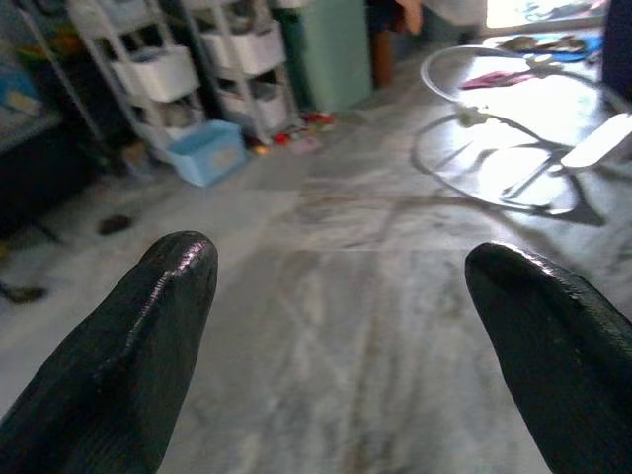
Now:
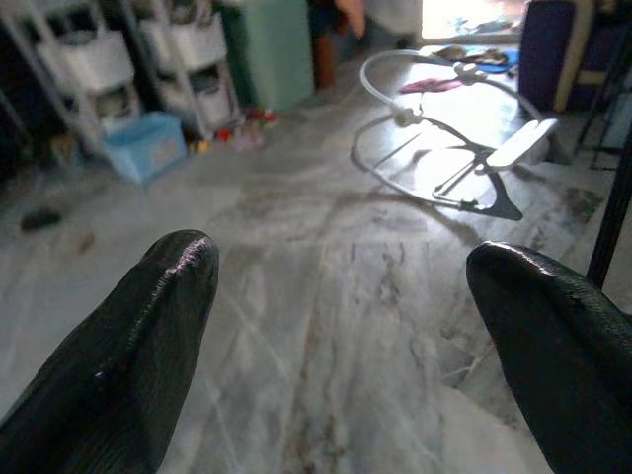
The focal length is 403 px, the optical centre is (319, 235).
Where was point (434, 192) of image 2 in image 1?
[502, 195]
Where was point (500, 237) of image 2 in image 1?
[577, 245]
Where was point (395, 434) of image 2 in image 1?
[459, 457]
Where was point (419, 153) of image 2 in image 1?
[484, 153]
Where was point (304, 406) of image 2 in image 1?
[362, 420]
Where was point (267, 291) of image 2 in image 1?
[324, 299]
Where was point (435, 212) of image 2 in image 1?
[503, 217]
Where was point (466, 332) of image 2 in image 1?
hidden
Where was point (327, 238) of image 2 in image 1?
[386, 244]
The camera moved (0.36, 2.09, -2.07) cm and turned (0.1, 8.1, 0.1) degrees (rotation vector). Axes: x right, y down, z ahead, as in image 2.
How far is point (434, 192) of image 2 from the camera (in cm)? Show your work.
In image 1: (502, 195)
Lens distortion: small
Without the rotation = (502, 195) rotated by (-0.1, -8.1, -0.1) degrees = (437, 197)
Parallax in y = 197 - 192 = 5 px, too small to triangulate
Depth by eye ≈ 133.3 cm
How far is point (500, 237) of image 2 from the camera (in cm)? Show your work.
In image 1: (577, 245)
Lens distortion: small
Without the rotation = (577, 245) rotated by (-0.1, -8.1, -0.1) degrees = (503, 245)
Parallax in y = 245 - 237 = 8 px, too small to triangulate
Depth by eye ≈ 114.4 cm
